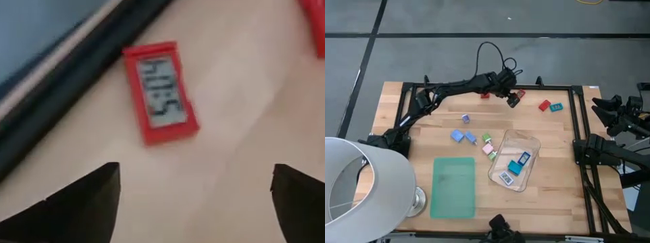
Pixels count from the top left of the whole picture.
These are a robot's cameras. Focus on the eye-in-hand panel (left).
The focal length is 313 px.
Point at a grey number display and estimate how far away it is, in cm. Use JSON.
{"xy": [160, 92], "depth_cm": 19.3}
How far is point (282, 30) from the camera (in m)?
0.229
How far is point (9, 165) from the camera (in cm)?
17.5
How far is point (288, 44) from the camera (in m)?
0.225
